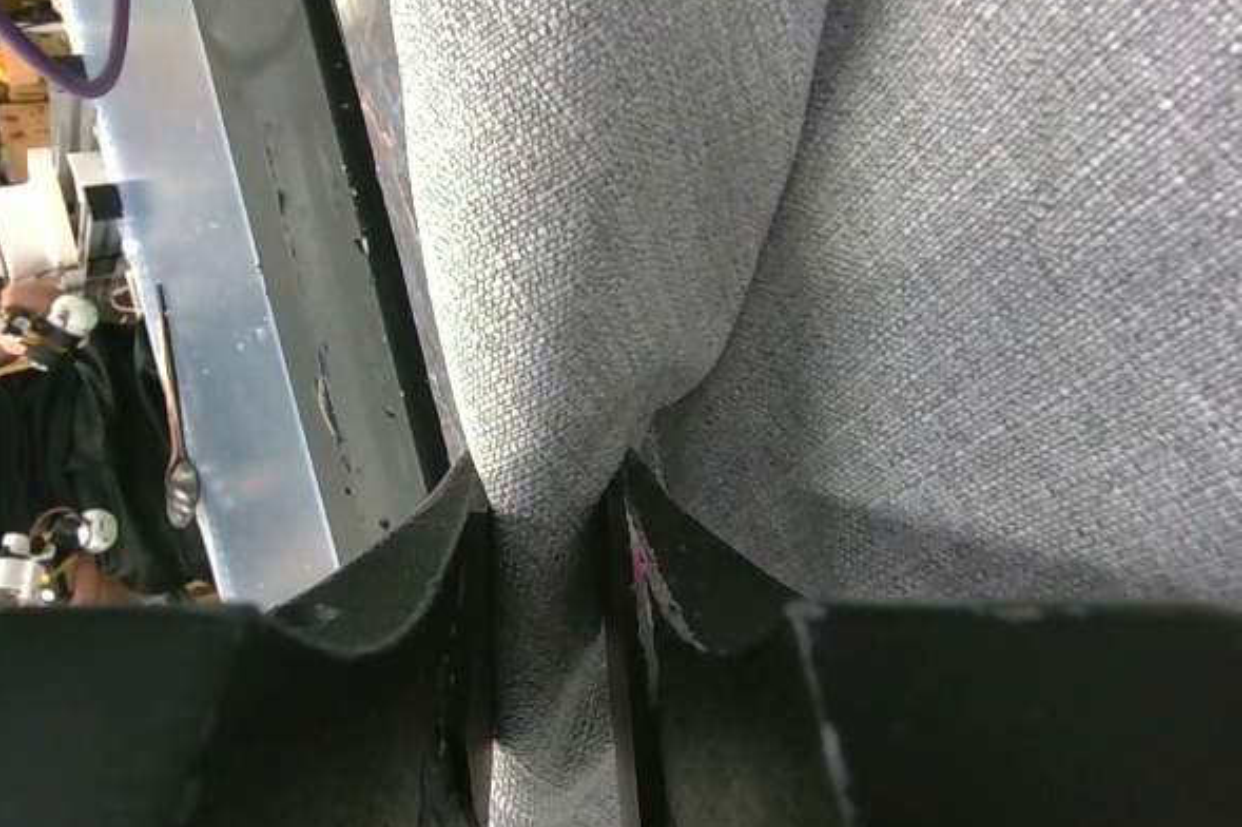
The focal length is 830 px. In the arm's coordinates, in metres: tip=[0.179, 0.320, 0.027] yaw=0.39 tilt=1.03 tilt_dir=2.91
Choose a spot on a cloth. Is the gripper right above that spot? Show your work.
Cloth: at (823, 155)
Spot straight below the gripper: (634, 434)
Error right in the image ≈ 0.038 m
Error up in the image ≈ 0.057 m
Image right, in the arm's axes = (cos(yaw), sin(yaw)) = (cos(0.39), sin(0.39)) = (0.925, 0.380)
Image up, in the arm's axes = (-sin(yaw), cos(yaw)) = (-0.380, 0.925)
Move = error right × image right + error up × image up = 0.038 × (0.925, 0.380) + 0.057 × (-0.380, 0.925) = (0.013, 0.067) m
Goal = tip + move = (0.179, 0.320) + (0.013, 0.067) = (0.192, 0.387) m
Distance to move = √(0.013² + 0.067²) = 0.068 m
Lined up (within 0.02 m)? 0.068 ≥ 0.02, so no
